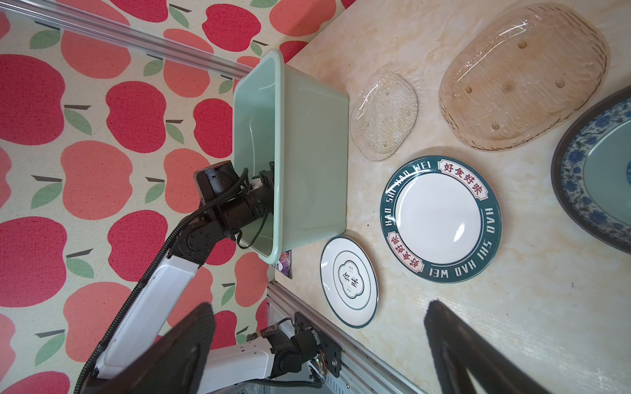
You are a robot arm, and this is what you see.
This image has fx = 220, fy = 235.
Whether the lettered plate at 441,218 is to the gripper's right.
yes
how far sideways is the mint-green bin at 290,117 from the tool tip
4.7 cm left
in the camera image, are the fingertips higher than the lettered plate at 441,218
no
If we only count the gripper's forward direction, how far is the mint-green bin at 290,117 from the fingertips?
33.8 cm
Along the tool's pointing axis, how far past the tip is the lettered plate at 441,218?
22.3 cm
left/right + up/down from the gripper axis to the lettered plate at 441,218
19.3 cm right / 10.6 cm down
